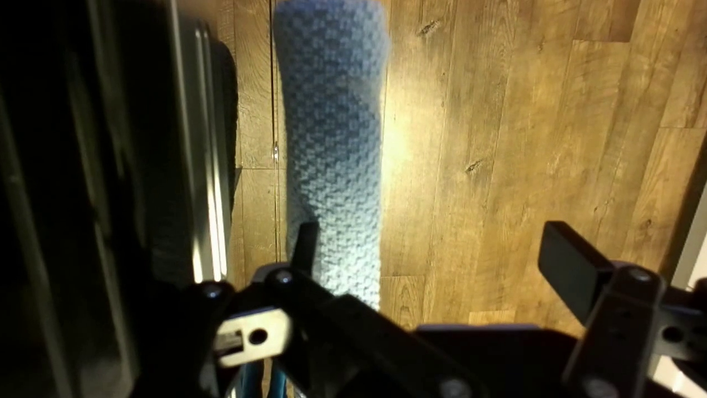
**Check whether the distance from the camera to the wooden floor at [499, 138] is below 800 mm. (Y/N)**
N.

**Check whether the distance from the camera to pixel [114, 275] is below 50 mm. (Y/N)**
N.

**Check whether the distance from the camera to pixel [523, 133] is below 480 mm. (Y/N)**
N.

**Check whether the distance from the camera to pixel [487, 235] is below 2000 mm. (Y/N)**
Y.

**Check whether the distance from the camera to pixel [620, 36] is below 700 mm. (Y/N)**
N.

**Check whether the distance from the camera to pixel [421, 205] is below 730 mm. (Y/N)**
N.

